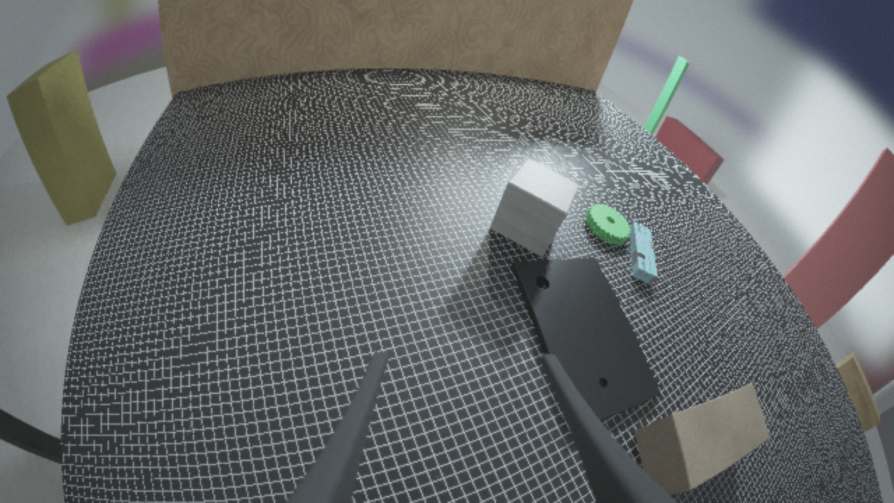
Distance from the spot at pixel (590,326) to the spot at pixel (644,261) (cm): 13 centimeters
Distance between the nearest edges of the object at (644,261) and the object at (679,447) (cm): 15 centimeters
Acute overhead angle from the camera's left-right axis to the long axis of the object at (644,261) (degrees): 69°
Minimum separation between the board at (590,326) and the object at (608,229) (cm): 5 centimeters
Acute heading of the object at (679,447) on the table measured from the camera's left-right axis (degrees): 4°
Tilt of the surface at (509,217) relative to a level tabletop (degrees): 90°
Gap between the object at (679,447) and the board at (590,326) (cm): 2 centimeters
